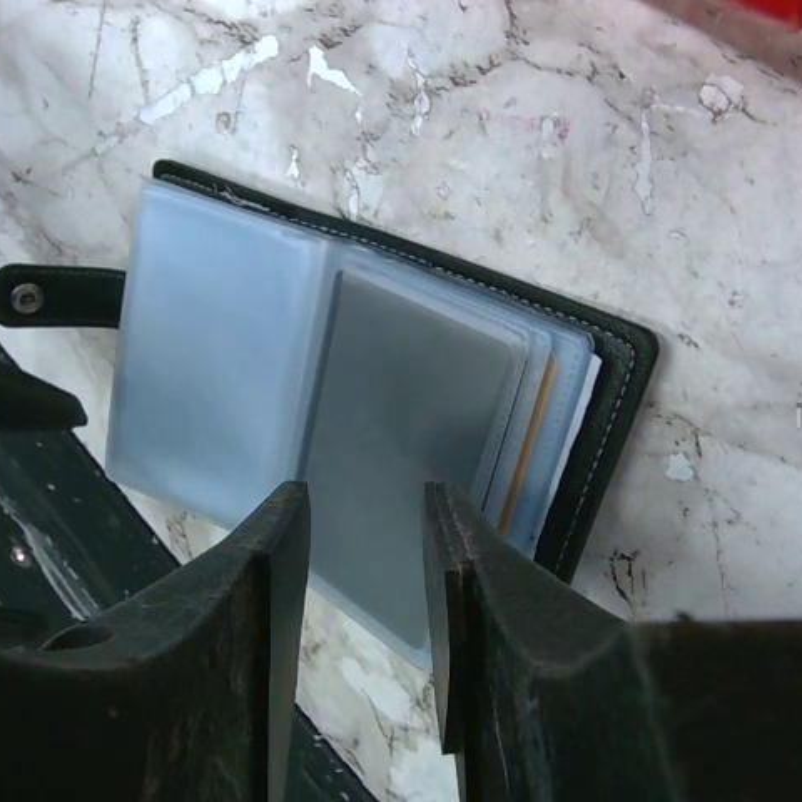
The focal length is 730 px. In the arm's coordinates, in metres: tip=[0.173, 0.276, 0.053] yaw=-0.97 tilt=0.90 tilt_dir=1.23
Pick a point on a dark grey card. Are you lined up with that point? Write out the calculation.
Dark grey card: pixel (421, 385)
Where the gripper would land if lowered straight down: (440, 465)
Offset right in the picture: about -0.005 m
Offset up in the picture: about 0.018 m
Picture right, in the arm's axes = (cos(yaw), sin(yaw)) = (cos(-0.97), sin(-0.97)) = (0.565, -0.825)
Picture up, in the arm's axes = (-sin(yaw), cos(yaw)) = (0.825, 0.565)
Move = offset right * picture right + offset up * picture up = -0.005 * (0.565, -0.825) + 0.018 * (0.825, 0.565) = (0.012, 0.014) m
New position = tip + move = (0.173, 0.276) + (0.012, 0.014) = (0.185, 0.290) m
Length of the move = sqrt(0.012^2 + 0.014^2) = 0.018 m
Lined up (within 0.02 m)? 0.018 < 0.02, so yes
